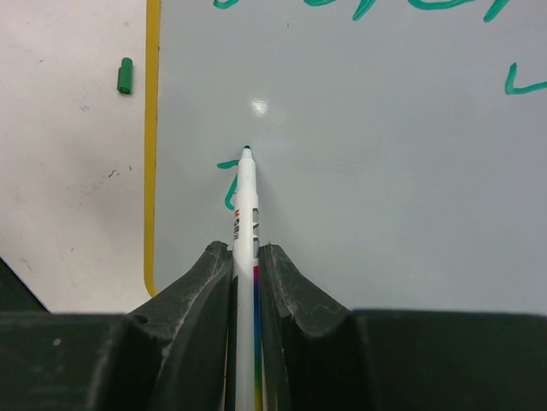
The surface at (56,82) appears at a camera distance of 352 millimeters.
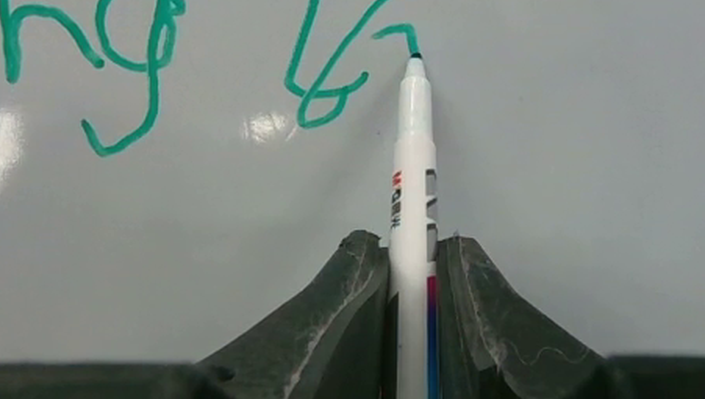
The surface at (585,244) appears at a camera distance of 196 millimeters.
